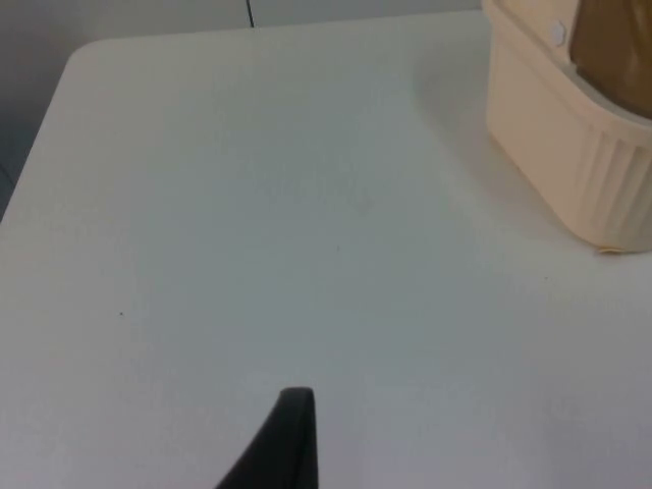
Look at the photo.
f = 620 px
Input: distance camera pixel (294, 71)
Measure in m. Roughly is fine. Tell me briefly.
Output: The range from the camera to pixel (294, 71) is 0.68 meters.
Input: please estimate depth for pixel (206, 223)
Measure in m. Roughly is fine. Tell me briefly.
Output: By my estimate, pixel (206, 223) is 0.54 meters from the camera.
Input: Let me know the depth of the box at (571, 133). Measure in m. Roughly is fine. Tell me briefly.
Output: The box at (571, 133) sits 0.45 meters from the camera.
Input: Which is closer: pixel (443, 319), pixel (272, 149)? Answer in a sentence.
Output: Of the two, pixel (443, 319) and pixel (272, 149), the one nearest the camera is pixel (443, 319).
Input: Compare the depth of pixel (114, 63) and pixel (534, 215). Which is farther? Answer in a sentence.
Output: When pixel (114, 63) and pixel (534, 215) are compared by camera distance, the farther is pixel (114, 63).
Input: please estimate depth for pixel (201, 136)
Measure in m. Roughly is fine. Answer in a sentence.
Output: In this image, the depth of pixel (201, 136) is roughly 0.62 meters.
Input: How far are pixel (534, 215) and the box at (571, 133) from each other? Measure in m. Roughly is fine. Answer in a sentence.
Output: The actual distance between pixel (534, 215) and the box at (571, 133) is close to 0.09 meters.
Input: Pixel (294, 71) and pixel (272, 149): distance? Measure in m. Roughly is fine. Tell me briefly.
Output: Between pixel (294, 71) and pixel (272, 149), the distance is 0.13 meters.
